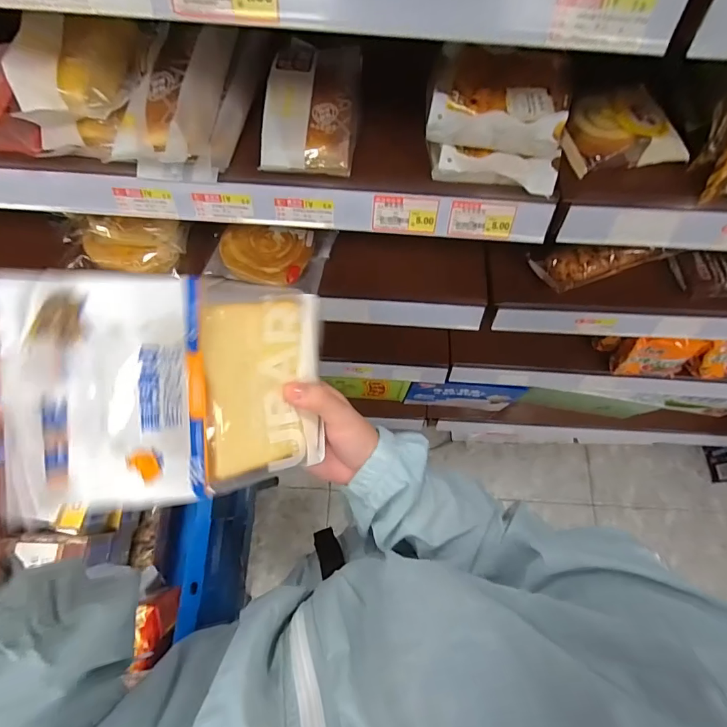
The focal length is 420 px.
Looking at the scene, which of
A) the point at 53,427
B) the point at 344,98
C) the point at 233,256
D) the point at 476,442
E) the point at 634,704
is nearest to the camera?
the point at 634,704

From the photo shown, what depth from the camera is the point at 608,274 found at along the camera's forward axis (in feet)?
2.15

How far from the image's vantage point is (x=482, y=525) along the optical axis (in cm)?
32.8

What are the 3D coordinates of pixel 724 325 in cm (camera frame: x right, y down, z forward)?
(55.3, -5.7, 64.1)

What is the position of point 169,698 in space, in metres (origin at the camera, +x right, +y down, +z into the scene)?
(-0.129, 0.224, 0.280)

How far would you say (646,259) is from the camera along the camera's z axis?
0.66 metres

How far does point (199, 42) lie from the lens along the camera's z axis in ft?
1.26

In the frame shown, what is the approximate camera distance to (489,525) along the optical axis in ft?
1.08

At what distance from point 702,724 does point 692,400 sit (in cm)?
120.2

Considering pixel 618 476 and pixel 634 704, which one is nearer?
pixel 634 704

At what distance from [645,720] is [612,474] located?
1456 mm

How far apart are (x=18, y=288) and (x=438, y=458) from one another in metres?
1.25

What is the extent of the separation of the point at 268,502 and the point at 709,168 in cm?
123.0

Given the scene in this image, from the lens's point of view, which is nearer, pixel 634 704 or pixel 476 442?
pixel 634 704

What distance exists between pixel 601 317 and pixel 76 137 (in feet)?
2.37

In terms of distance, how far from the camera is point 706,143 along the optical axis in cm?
44.8

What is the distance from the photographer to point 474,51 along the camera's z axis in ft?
1.29

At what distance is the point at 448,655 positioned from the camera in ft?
0.66

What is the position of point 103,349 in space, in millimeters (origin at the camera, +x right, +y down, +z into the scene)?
(-132, -7, 213)

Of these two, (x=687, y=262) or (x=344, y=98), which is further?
(x=687, y=262)

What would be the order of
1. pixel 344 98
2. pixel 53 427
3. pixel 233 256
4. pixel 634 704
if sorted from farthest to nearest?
pixel 233 256
pixel 344 98
pixel 53 427
pixel 634 704

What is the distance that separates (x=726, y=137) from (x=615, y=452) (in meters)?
1.19

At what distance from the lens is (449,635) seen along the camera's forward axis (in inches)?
8.43
